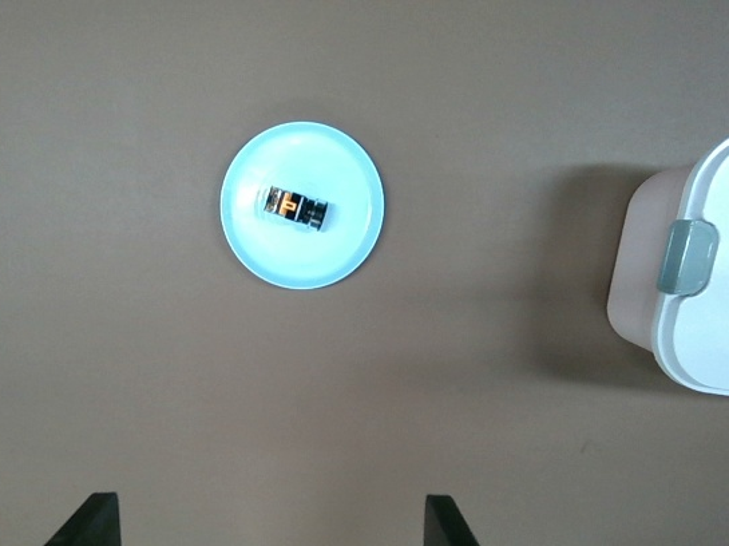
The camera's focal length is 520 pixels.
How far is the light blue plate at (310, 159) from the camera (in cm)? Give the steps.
Actual span ≈ 18.5 cm
Opposite edges: (302, 122), (302, 288)
Span in the image = 288 - 122 = 166 px
Depth = focal length * actual span / span in the image = 520 * 18.5 / 166 = 58.0 cm
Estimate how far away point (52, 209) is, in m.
0.611
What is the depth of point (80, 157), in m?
0.600
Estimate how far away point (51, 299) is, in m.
0.630
